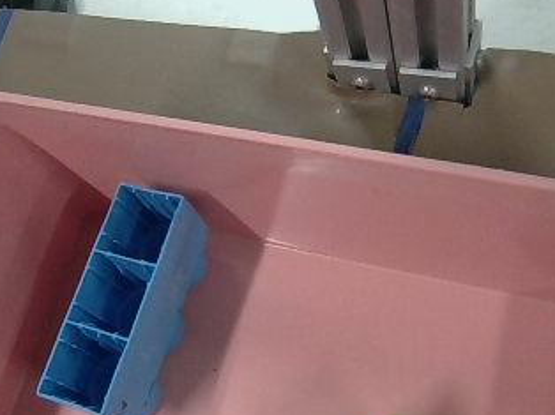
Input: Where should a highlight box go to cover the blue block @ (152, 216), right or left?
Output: left
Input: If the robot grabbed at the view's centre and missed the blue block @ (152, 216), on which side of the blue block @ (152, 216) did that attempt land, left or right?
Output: right
